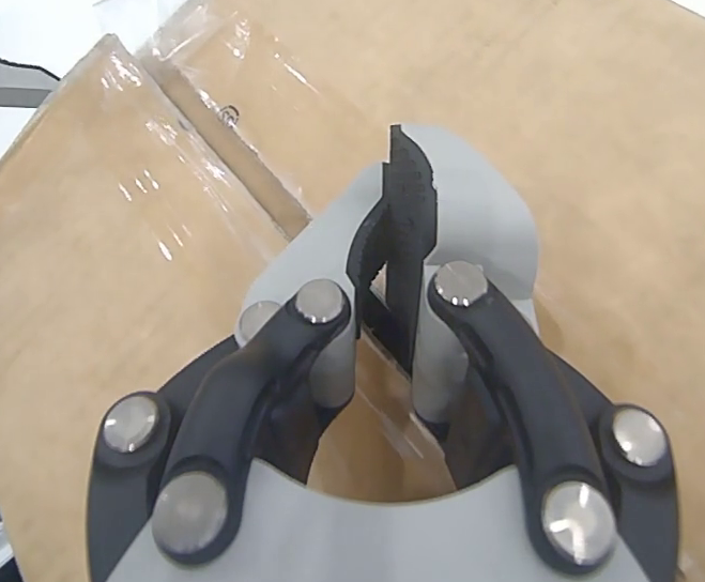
Measured from the camera, the closer of the spot at (171, 112) and the spot at (266, 517) is the spot at (266, 517).
The distance from the camera to the spot at (352, 49) exceeds that to the spot at (199, 507) by 9 cm.
Comparing how far the spot at (427, 409) and the spot at (293, 182) are from the camera, the farther is the spot at (293, 182).
Measured in 3D, the distance from the spot at (352, 49) to the spot at (293, 182) is 5 cm.
Relative to the camera, the spot at (527, 248) sits at a depth of 10 cm.
The distance separating the spot at (266, 517) and the spot at (171, 112) is roughly 14 cm.
